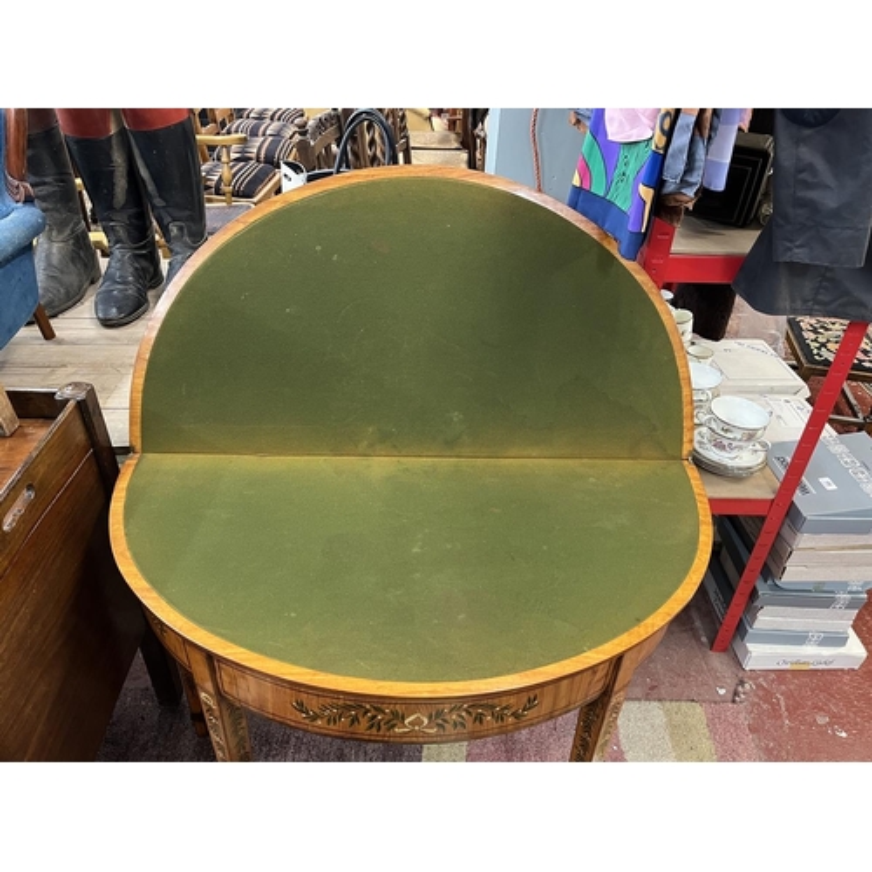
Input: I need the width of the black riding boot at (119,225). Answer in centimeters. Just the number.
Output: 12
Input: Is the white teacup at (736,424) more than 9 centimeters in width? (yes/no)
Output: Yes.
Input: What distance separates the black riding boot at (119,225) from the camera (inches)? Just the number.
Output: 92
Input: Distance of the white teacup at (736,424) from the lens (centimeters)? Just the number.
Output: 190
